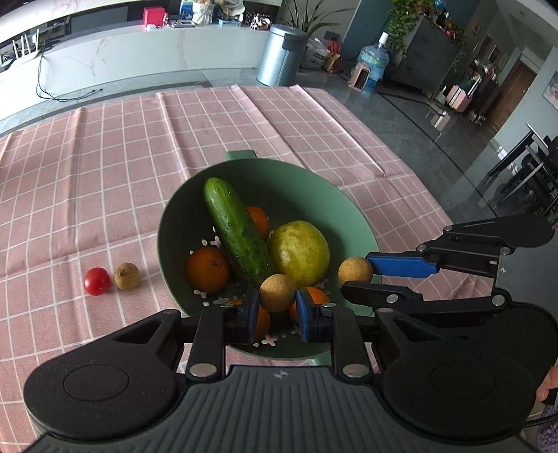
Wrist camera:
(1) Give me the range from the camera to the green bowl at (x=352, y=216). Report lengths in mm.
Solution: roughly 259 millimetres
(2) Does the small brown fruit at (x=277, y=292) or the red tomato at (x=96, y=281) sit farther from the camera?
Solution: the red tomato
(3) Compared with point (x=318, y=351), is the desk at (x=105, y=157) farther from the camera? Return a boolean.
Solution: true
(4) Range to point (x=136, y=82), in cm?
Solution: roughly 115 centimetres
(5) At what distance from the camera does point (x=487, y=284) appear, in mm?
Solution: roughly 393 millimetres
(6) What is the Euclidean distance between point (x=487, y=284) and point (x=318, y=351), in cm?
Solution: roughly 45 centimetres
